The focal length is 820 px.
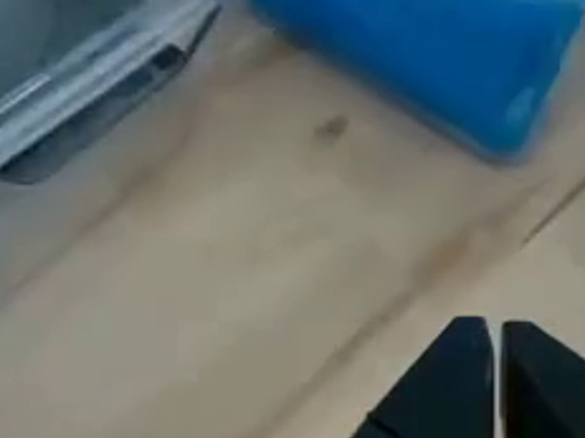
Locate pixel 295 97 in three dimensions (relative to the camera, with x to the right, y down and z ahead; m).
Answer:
(0.002, -0.049, 0.333)

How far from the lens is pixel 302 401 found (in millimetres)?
275

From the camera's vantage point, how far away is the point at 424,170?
0.331m

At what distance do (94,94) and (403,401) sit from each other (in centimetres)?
25.5

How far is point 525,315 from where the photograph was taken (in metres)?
0.309

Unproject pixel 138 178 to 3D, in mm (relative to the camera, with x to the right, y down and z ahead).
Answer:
(-53, -14, 300)

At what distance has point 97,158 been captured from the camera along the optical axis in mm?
301

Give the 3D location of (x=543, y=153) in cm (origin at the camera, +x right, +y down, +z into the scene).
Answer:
(11.1, -2.9, 35.0)

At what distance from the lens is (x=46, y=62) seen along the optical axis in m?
0.314

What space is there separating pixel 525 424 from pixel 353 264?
0.219 m

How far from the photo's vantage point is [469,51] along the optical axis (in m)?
0.322

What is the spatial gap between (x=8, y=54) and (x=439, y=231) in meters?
0.170

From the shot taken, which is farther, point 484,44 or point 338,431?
point 484,44

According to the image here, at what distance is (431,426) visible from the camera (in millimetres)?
72

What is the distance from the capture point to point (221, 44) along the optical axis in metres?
0.337

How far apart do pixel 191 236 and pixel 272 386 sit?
6.0 centimetres

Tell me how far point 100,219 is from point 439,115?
0.462 ft

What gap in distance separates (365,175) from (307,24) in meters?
0.070

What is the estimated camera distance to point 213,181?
0.307m
